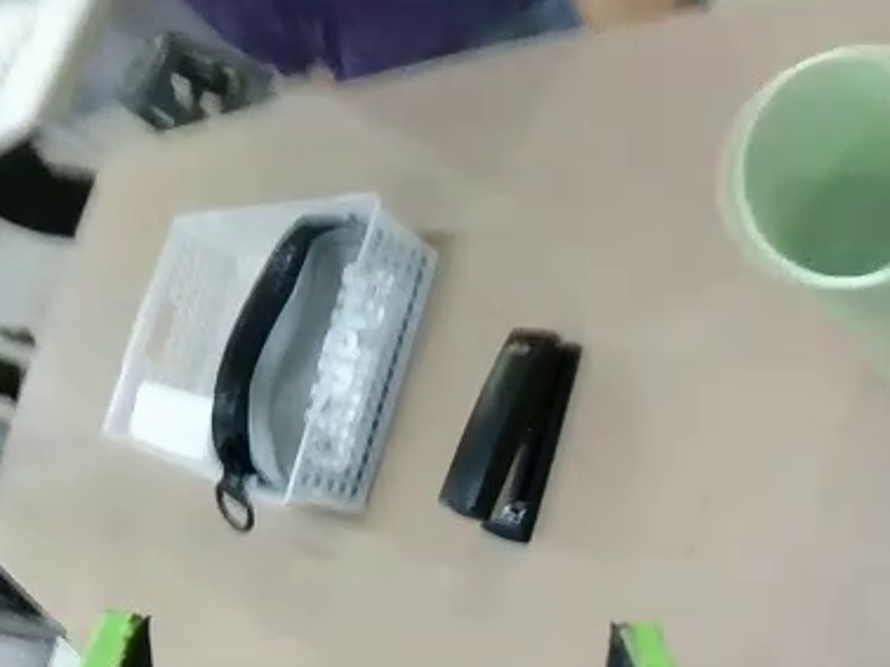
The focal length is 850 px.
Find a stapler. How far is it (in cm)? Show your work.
Location: (509, 434)
Opposite edges: (482, 524), (546, 332)
Apparent size = sqrt((546 - 482)^2 + (524 - 332)^2) = 202 px
Physical size ≈ 11.2 cm
Depth = focal length * physical size / apparent size = 850 * 11.2 / 202 = 47.1 cm
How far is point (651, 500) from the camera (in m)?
0.417
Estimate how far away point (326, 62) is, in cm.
76.0
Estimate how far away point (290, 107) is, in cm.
82.4
